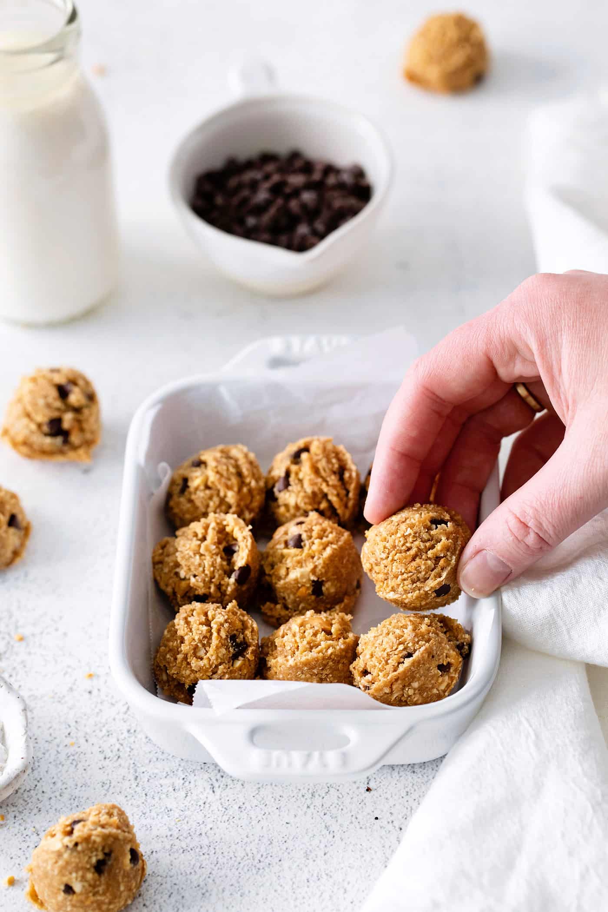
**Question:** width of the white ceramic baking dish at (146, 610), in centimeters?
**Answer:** 14.0

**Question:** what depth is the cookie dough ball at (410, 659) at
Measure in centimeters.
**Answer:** 49.0

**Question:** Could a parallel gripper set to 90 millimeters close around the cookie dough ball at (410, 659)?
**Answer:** yes

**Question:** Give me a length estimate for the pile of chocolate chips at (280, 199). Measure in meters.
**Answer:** 0.078

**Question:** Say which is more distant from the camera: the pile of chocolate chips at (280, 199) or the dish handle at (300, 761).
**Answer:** pile of chocolate chips

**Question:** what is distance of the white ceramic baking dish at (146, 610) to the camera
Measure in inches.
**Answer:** 20.8

